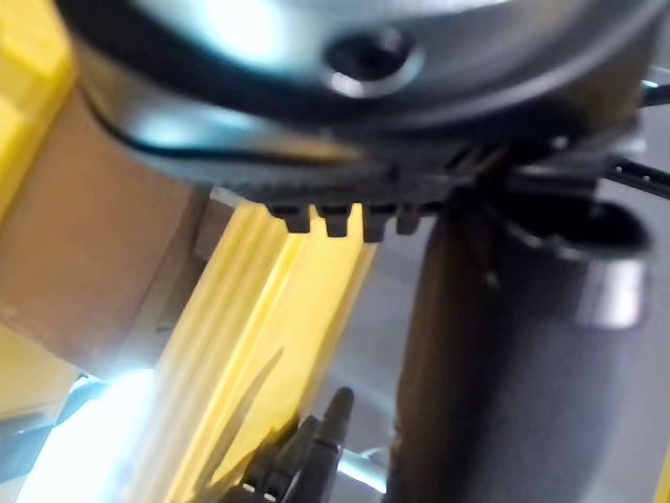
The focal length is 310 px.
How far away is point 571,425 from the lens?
0.051 m

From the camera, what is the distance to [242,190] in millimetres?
65

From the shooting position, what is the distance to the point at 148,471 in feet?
0.617

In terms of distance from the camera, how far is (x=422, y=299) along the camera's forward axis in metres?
0.065

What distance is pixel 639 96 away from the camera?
0.156 ft

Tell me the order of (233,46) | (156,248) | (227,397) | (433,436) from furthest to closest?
(156,248)
(227,397)
(433,436)
(233,46)

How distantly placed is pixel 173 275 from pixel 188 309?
293mm

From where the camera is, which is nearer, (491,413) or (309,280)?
(491,413)

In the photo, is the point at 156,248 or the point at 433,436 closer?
the point at 433,436

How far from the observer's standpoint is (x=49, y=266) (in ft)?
1.458

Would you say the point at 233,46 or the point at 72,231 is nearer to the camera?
the point at 233,46

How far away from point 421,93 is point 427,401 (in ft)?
0.180

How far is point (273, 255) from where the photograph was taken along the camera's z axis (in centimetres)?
18.3

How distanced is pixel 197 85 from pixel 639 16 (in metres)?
0.059

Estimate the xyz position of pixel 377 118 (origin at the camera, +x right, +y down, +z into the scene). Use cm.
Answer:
(0.4, -2.2, 4.6)

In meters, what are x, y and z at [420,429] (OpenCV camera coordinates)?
(0.015, 0.033, 0.066)

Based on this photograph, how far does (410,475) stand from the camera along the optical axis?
0.070 meters

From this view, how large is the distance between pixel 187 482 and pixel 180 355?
0.074 m

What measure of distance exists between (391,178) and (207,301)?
16.4cm

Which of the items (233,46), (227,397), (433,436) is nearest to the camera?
(233,46)

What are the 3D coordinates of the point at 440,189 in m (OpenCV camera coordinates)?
(0.018, -0.016, 0.062)

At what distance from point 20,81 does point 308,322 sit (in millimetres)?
581

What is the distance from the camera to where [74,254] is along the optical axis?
44.0cm
